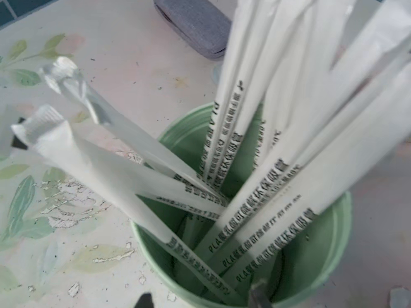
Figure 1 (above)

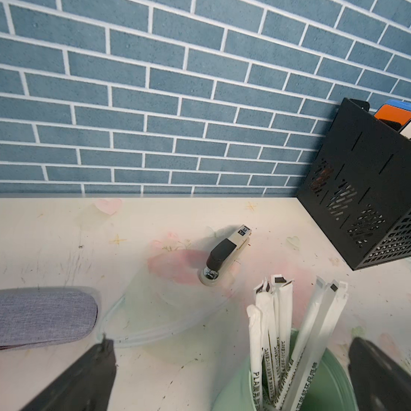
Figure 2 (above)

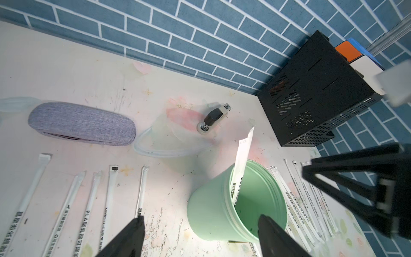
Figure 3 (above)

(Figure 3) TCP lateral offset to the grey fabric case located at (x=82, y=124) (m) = left 0.214
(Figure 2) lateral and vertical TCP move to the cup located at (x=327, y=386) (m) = right 0.093, down 0.166
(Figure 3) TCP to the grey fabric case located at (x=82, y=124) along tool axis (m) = 0.180
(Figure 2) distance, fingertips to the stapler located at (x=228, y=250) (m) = 0.343
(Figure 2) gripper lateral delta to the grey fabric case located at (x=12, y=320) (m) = left 0.266
